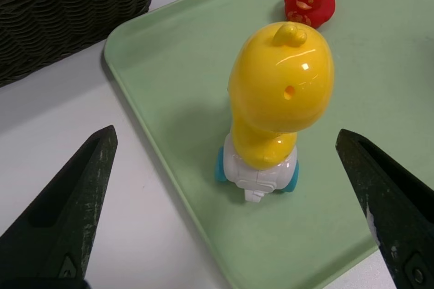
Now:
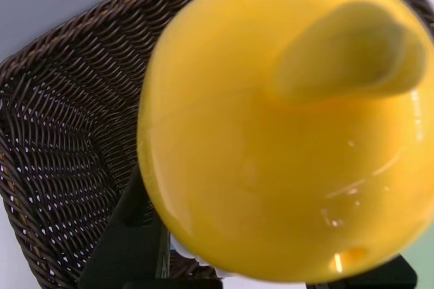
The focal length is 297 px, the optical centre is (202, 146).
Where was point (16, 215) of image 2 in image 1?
out of view
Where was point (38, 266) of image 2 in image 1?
out of view
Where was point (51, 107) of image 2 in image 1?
out of view
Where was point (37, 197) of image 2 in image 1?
out of view
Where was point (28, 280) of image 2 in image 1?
out of view
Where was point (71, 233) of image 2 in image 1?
out of view
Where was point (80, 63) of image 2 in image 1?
out of view
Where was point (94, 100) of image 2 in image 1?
out of view
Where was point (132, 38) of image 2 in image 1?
out of view
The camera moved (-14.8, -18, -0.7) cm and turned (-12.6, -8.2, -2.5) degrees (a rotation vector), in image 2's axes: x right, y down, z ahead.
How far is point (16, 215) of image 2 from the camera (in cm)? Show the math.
In image 1: out of view, so can't triangulate
Depth ≈ 18.9 cm
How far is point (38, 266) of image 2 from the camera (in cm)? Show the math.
In image 1: out of view, so can't triangulate
Depth ≈ 18.2 cm
